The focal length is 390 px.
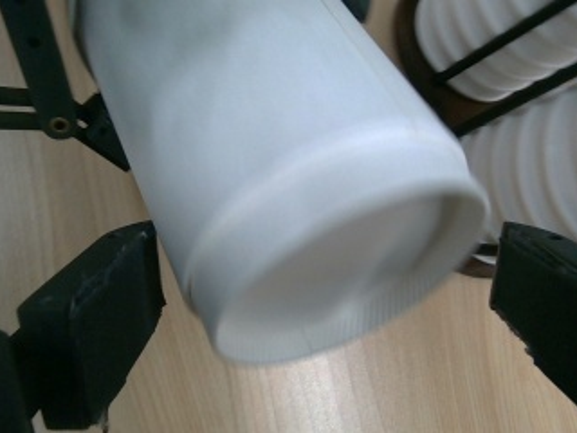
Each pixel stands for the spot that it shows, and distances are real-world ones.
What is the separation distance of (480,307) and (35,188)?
257 millimetres

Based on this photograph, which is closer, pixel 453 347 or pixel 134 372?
pixel 134 372

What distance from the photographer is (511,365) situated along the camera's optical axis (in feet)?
0.81

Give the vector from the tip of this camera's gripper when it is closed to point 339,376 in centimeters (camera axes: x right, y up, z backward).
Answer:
(1.8, -8.1, -10.1)

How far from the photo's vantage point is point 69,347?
0.199 ft

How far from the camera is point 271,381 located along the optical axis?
7.98 inches

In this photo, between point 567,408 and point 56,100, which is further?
point 567,408

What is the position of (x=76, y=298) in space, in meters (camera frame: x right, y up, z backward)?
(-0.034, -0.013, -0.062)

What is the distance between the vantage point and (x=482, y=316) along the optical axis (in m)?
0.24

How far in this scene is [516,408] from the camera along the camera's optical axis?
0.24 meters

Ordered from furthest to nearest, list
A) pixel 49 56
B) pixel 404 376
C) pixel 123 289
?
pixel 404 376 > pixel 49 56 > pixel 123 289

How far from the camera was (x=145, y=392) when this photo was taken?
185 millimetres

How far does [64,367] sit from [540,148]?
0.18 meters

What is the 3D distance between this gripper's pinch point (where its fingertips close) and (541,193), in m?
0.11

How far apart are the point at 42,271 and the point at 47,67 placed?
111 millimetres

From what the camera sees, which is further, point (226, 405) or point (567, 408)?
point (567, 408)

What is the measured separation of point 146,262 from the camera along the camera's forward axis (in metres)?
0.09

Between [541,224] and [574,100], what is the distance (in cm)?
5.3

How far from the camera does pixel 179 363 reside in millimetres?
191

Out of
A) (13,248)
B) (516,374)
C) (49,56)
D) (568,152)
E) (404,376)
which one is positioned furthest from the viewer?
(516,374)

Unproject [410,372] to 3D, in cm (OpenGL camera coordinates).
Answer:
(7.0, -9.0, -22.6)

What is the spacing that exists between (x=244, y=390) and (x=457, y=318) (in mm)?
135

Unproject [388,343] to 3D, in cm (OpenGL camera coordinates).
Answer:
(5.7, -7.3, -22.4)

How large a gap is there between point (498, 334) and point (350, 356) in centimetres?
10.3

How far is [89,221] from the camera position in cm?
18.7

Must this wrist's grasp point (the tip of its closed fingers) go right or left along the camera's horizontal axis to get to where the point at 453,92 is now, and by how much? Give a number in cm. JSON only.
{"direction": "right", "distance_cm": 9.3}

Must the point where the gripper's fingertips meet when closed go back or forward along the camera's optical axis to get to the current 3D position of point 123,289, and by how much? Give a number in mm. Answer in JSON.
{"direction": "back", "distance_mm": 37}
